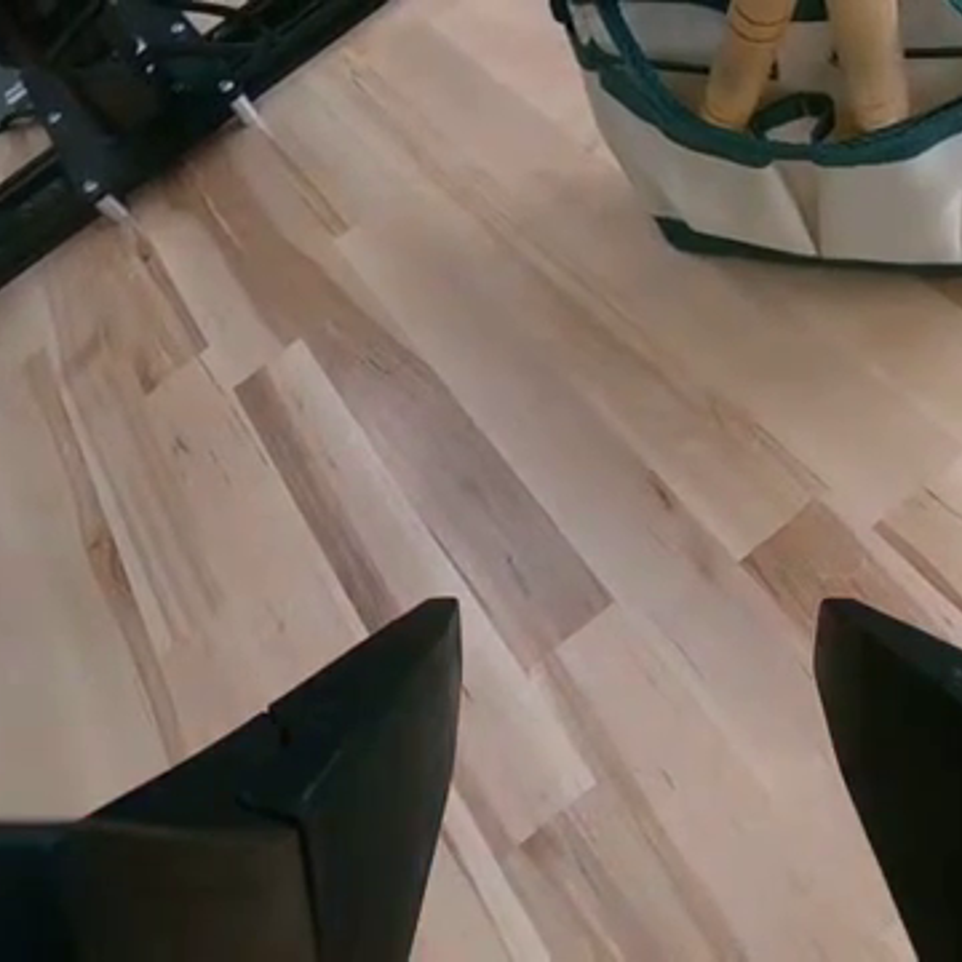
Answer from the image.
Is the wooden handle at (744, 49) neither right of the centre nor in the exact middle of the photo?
no
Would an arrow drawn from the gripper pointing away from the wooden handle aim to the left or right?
left
